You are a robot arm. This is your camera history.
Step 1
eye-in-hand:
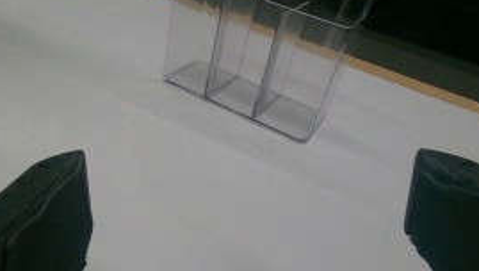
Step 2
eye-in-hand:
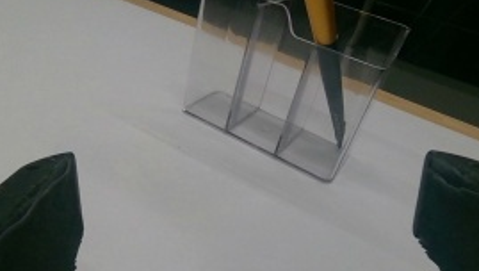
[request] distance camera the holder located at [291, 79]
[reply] 25 centimeters
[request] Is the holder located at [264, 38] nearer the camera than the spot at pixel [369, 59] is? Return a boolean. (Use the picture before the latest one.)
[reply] true
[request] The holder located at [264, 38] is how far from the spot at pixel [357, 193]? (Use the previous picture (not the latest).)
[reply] 12 centimeters
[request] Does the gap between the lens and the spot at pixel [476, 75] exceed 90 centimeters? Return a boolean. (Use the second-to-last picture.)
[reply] true
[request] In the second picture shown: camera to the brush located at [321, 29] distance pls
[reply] 23 centimeters
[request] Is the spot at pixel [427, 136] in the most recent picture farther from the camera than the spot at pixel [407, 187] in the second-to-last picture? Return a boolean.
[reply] true
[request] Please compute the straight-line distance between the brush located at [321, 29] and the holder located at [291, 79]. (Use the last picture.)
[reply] 4 centimeters
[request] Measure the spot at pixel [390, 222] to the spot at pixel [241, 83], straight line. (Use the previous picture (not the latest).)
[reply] 13 centimeters
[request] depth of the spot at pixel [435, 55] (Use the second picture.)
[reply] 168 centimeters
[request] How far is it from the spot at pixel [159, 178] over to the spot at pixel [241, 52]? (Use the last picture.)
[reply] 10 centimeters
